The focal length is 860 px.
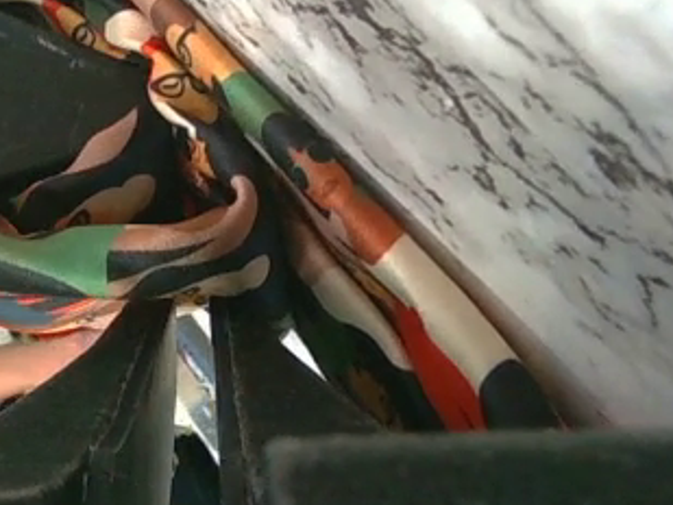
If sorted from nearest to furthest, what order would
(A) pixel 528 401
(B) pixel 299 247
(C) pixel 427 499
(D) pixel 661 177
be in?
(C) pixel 427 499 → (D) pixel 661 177 → (A) pixel 528 401 → (B) pixel 299 247

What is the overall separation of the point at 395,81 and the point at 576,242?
2.1cm

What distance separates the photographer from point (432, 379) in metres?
0.10

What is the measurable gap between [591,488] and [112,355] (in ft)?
0.25

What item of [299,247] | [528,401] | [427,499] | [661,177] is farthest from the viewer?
[299,247]

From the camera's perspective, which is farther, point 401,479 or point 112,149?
point 112,149

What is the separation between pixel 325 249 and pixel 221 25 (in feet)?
0.10

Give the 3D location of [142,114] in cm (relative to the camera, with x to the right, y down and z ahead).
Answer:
(-2.8, -2.0, 12.2)

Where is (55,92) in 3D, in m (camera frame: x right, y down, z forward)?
(-0.042, -0.024, 0.121)

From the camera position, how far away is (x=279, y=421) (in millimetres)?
84

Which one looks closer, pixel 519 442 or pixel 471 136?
pixel 519 442

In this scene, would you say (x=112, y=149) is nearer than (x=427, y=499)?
No

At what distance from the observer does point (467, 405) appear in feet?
0.30

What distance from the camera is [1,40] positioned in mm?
122

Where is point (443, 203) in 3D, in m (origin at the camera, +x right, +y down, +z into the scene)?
(0.010, -0.005, 0.086)

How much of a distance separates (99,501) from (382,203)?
0.05m

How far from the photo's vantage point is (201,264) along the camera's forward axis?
108 mm

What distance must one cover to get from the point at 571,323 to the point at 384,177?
25 millimetres

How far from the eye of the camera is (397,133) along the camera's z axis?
0.08 meters

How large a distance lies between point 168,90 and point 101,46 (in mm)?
21

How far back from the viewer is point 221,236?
0.355 feet

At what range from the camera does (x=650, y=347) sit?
7.2 centimetres

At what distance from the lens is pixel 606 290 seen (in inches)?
2.83
